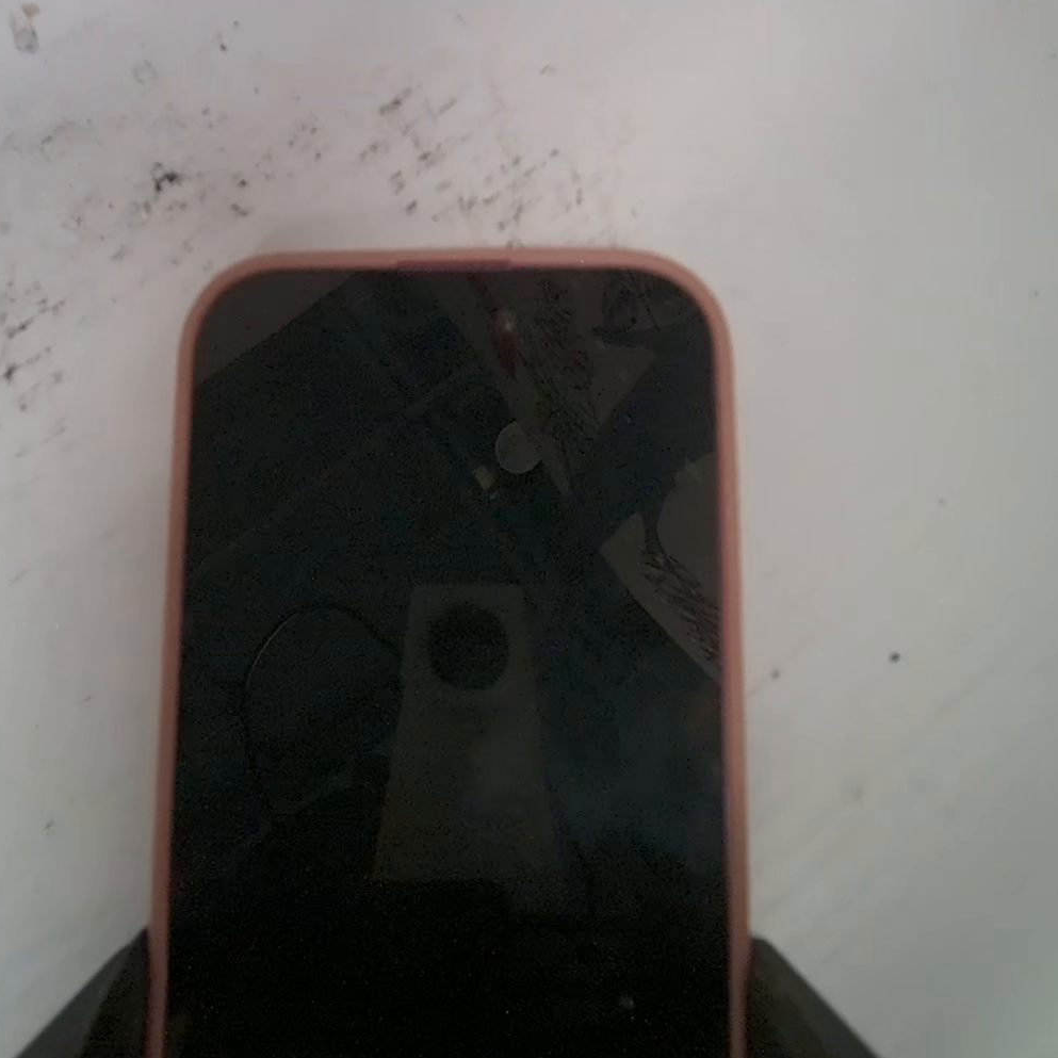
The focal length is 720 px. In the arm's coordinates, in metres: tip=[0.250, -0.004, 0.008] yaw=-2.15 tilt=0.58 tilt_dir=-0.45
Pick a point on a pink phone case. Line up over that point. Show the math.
Pink phone case: at (173, 627)
Where the gripper would land: (437, 979)
Gap right in the picture ≈ -0.033 m
Gap up in the picture ≈ 0.043 m
Picture right, in the arm's axes = (cos(yaw), sin(yaw)) = (cos(-2.15), sin(-2.15)) = (-0.547, -0.837)
Picture up, in the arm's axes = (-sin(yaw), cos(yaw)) = (0.837, -0.547)
Move = gap right × picture right + gap up × picture up = -0.033 × (-0.547, -0.837) + 0.043 × (0.837, -0.547) = (0.054, 0.004) m
New position = tip + move = (0.250, -0.004) + (0.054, 0.004) = (0.304, 0.000) m
Distance to move = √(0.054² + 0.004²) = 0.054 m
Already lined up (within 0.02 m)? 0.054 ≥ 0.02, so no
